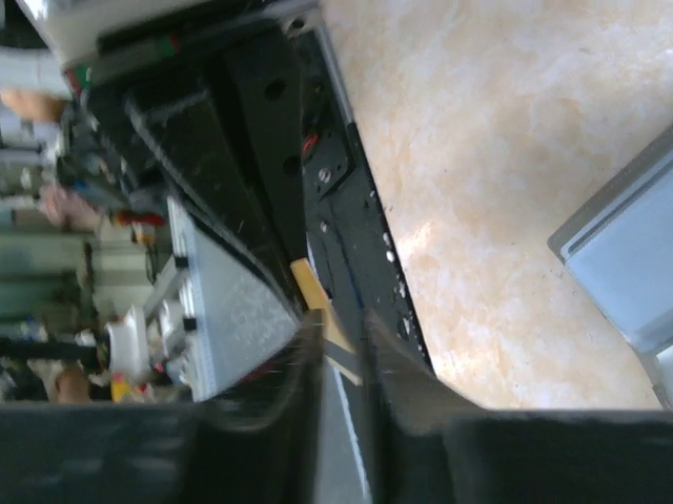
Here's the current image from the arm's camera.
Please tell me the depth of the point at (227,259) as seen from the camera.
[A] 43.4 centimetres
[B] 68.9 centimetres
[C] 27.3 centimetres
B

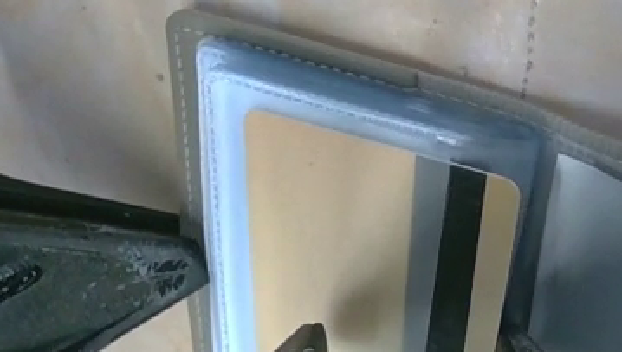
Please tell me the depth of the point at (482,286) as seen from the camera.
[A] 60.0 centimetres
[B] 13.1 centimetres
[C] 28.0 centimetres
B

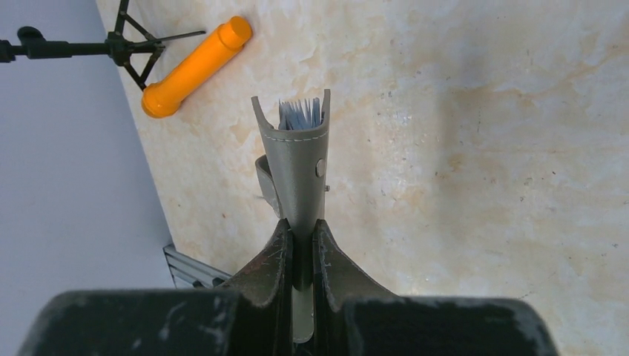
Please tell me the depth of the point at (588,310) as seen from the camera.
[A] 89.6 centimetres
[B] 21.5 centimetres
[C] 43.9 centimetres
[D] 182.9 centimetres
B

